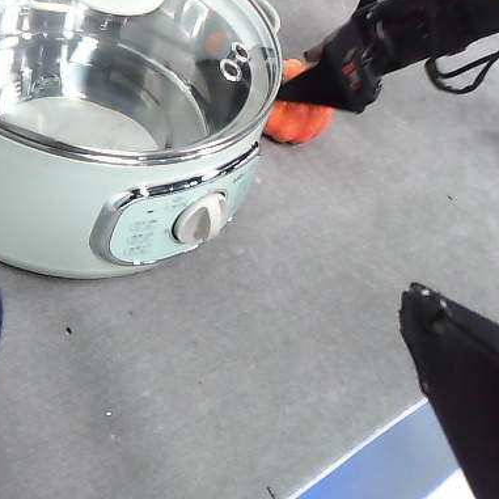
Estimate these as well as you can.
Should the TCP slide left or right to align with the pumpkin seen at (295, 122)? Answer: right
Relative to where the hand is now, is the pot seen at (83, 76) left or right? Answer: left
Estimate the distance between the camera and the pot seen at (83, 76). [millimetres] No need to be exact. Answer: about 498 millimeters
Measured only along the gripper's pointing direction, how far away from the fingertips is the pumpkin seen at (295, 122), in millimetres? No need to be exact. Answer: about 410 millimeters
In a straight line, how far is the lid seen at (126, 70) from the fingertips, in millimetres? No need to be exact. Answer: about 387 millimeters
